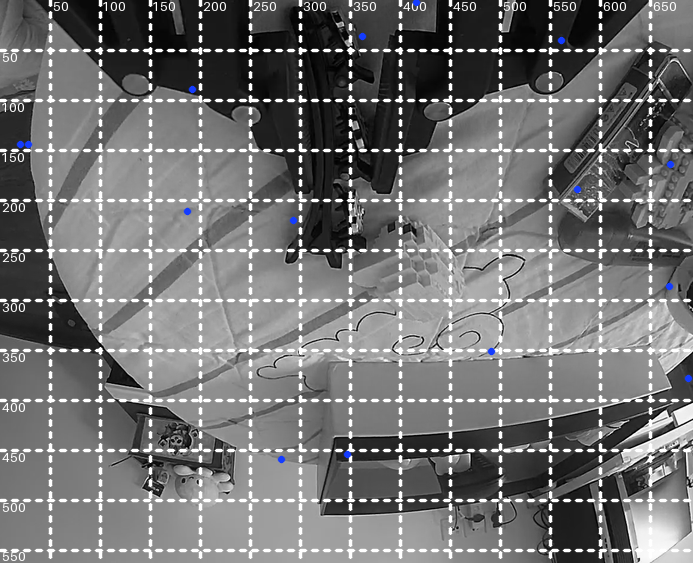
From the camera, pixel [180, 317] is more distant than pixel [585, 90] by 7.6 centimetres.
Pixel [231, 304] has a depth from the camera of 16.6 centimetres.
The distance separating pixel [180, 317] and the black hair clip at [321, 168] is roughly 11.3 centimetres.
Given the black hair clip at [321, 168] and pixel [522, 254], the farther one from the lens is pixel [522, 254].
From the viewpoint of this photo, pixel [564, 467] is 33.1 centimetres away.
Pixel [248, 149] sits 11.0 centimetres from the camera.
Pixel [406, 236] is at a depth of 12.4 centimetres.
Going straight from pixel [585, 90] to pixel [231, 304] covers 17.2 centimetres.
